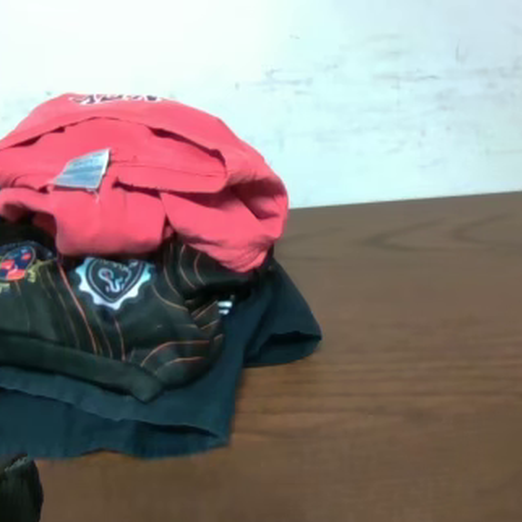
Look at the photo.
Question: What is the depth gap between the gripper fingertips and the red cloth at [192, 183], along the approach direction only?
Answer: 0.262 m

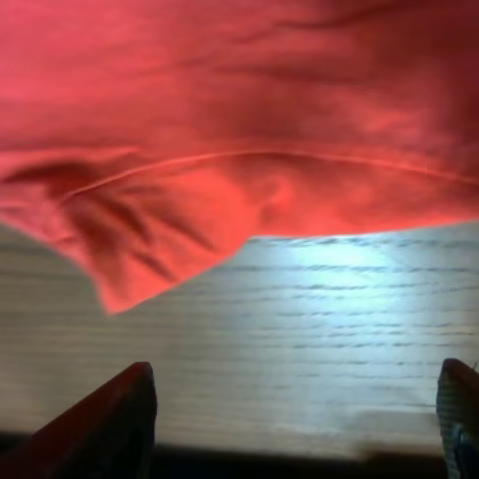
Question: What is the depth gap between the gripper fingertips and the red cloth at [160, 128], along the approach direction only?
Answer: 0.061 m

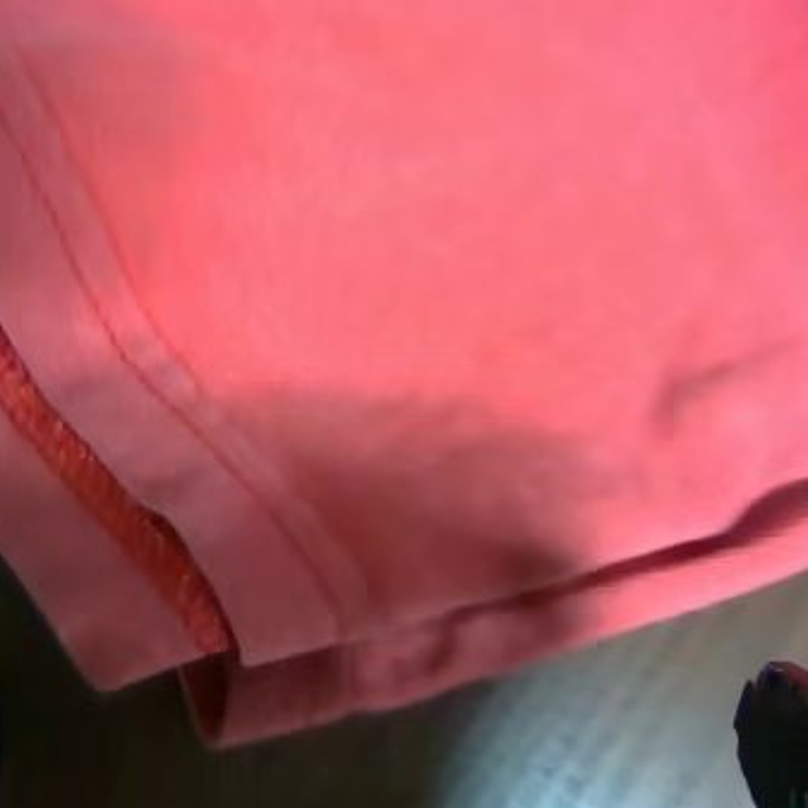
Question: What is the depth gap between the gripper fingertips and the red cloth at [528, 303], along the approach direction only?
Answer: 0.063 m

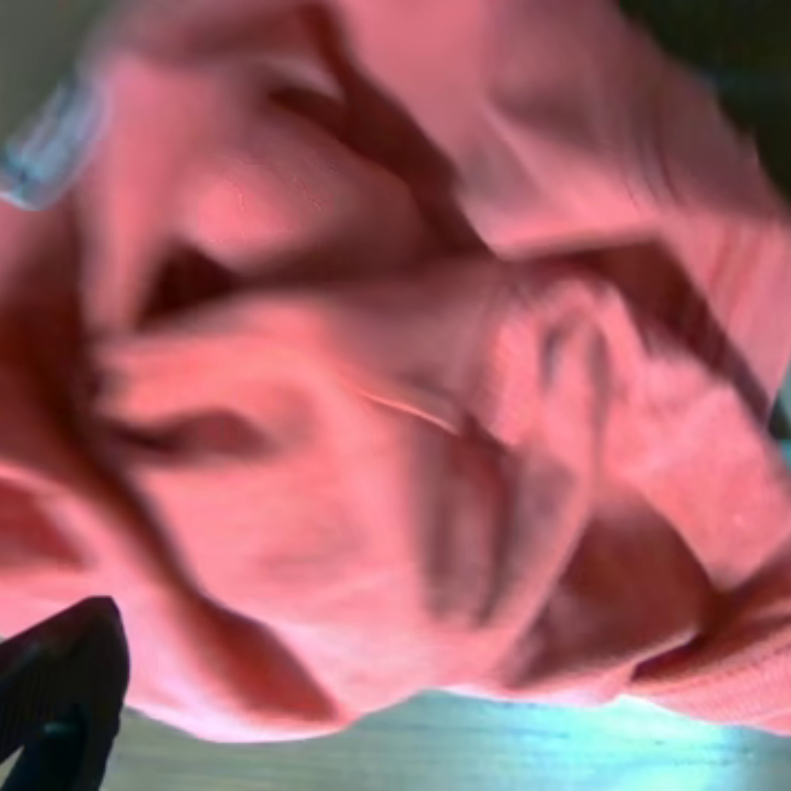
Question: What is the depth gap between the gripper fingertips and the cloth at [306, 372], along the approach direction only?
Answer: 0.051 m

